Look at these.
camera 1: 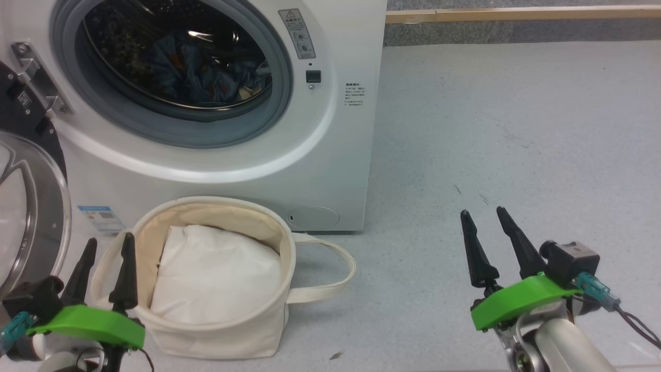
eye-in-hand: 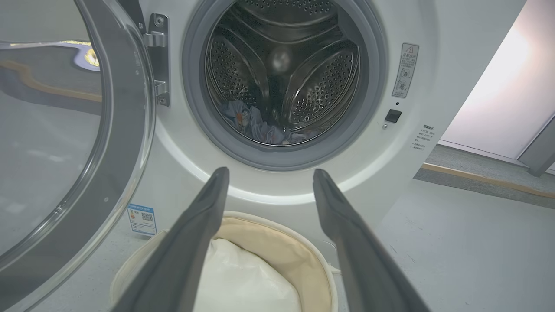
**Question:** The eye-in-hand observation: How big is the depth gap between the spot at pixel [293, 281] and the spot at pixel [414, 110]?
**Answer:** 4.8 inches

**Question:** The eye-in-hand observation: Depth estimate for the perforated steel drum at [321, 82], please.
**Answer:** 27.7 inches

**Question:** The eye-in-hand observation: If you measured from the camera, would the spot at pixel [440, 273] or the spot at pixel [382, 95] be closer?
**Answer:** the spot at pixel [382, 95]

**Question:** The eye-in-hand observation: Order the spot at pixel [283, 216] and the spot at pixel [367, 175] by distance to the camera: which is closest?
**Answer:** the spot at pixel [367, 175]

